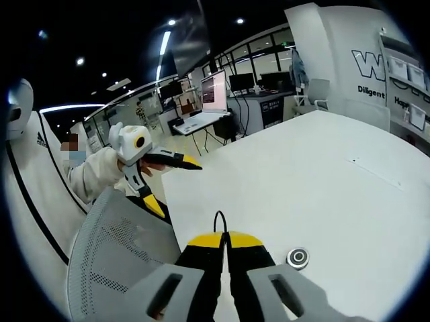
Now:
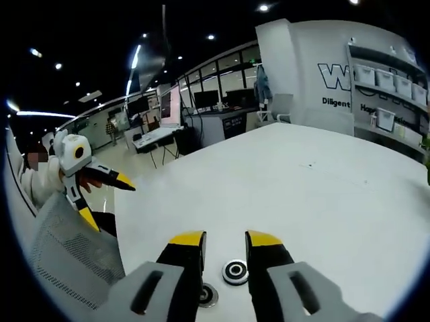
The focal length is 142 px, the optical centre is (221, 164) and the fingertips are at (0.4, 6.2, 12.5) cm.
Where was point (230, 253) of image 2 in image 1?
[292, 241]
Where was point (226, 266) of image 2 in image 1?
[290, 253]
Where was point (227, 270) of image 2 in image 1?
[291, 256]
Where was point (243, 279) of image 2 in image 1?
[303, 265]
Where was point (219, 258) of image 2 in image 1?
[282, 245]
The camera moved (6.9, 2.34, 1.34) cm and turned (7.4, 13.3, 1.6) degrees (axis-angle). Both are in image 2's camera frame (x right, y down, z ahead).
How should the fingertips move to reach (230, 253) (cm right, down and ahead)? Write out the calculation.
In image 1: (292, 241)
Lens distortion: too large to triangulate
Depth ≈ 21.0 cm
Right of the camera ≈ 1.5 cm
Down from the camera ≈ 15.4 cm
Offset = (right, down, depth) − fingertips = (1.5, 15.4, 21.0) − (0.4, 6.2, 12.5) = (1.1, 9.2, 8.5) cm
Would closing now pinch that exact spot? no
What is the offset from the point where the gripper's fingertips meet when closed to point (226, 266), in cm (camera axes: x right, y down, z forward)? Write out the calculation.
In image 1: (290, 253)
Lens distortion: too large to triangulate
Depth ≈ 17.4 cm
Right of the camera ≈ 0.6 cm
Down from the camera ≈ 15.4 cm
Offset = (right, down, depth) − fingertips = (0.6, 15.4, 17.4) − (0.4, 6.2, 12.5) = (0.2, 9.2, 4.9) cm
Would closing now pinch that exact spot? no
